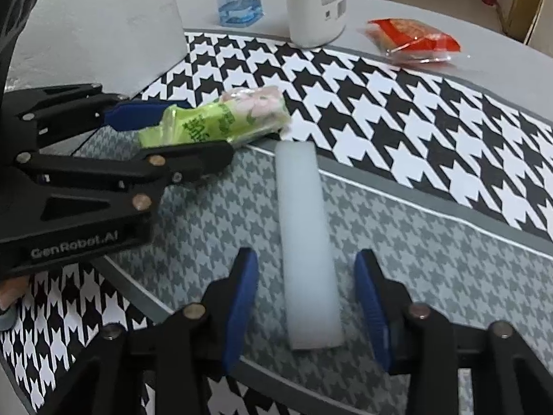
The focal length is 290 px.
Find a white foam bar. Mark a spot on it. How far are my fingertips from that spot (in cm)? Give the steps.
Where the fingertips would meet: pixel (308, 261), depth ~ 12.9 cm
White foam bar: pixel (306, 252), depth ~ 12.6 cm
Forward = object depth - fingertip depth = 12.6 - 12.9 = -0.3 cm
Right of the fingertips ~ -0.1 cm
Down from the fingertips ~ -0.5 cm
Distance = sqrt(forward**2 + right**2 + down**2) = sqrt((-0.3)**2 + (-0.1)**2 + (-0.5)**2) = 0.6 cm
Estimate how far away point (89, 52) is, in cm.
16.0
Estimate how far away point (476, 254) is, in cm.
12.6
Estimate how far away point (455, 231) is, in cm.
13.4
